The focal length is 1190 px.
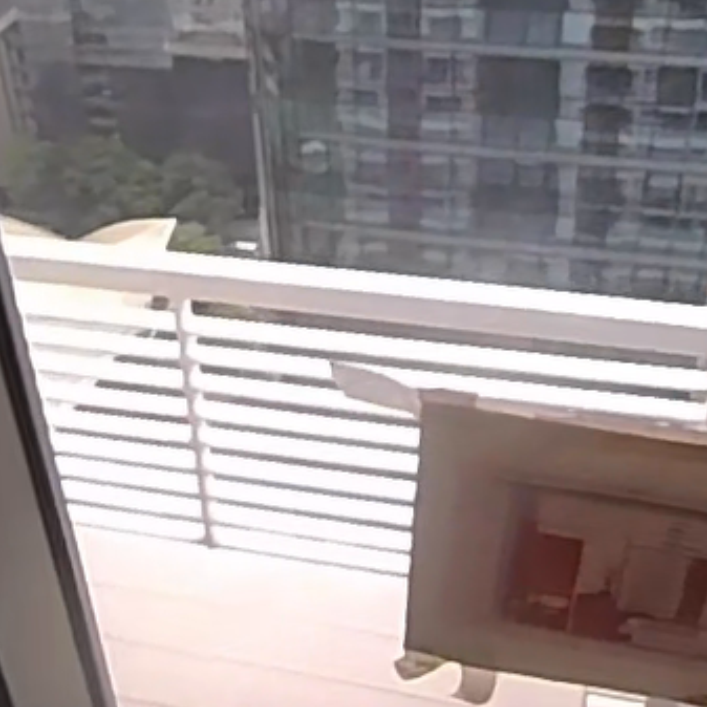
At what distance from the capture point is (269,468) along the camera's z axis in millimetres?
2123

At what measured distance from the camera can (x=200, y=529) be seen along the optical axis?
7.096 ft

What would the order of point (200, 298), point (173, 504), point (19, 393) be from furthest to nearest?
point (173, 504)
point (200, 298)
point (19, 393)

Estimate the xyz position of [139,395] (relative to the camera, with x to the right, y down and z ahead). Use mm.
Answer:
(-361, 71, 2006)

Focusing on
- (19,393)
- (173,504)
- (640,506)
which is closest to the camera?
(640,506)

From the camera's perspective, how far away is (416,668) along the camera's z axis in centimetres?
79.7

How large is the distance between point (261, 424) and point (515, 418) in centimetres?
143.5

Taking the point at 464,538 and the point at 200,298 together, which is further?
the point at 200,298

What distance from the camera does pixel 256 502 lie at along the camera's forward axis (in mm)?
2155

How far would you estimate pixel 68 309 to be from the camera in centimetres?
186.1

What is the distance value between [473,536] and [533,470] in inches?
2.60

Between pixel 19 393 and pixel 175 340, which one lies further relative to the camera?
pixel 175 340

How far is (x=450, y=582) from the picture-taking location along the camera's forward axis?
739 millimetres

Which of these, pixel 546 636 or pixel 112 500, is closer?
pixel 546 636

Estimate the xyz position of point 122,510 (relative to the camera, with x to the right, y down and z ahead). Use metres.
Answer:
(-0.415, 0.283, 2.123)

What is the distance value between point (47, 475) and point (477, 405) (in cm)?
31.9

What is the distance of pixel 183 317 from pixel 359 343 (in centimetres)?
29.0

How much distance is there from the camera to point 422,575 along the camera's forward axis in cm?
75.2

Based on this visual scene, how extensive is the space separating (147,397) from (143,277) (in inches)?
8.57

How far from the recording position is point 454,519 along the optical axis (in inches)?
28.07

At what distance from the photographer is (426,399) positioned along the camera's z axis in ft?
2.22

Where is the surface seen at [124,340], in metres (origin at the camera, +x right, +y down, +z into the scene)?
(-0.373, -0.020, 1.942)

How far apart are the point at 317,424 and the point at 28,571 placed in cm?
129.0
